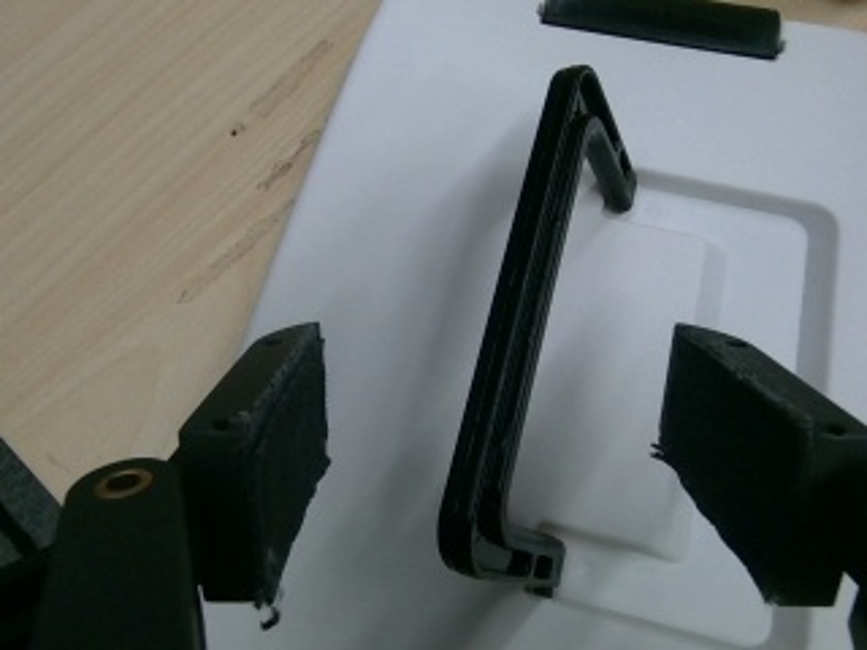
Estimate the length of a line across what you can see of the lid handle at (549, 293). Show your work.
Actual size ≈ 10.6 cm
Edges: (493, 577), (594, 72)
Apparent size = sqrt((594 - 493)^2 + (577 - 72)^2) = 515 px
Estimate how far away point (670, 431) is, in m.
0.10
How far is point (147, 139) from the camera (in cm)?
20.7
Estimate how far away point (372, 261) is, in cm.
16.1
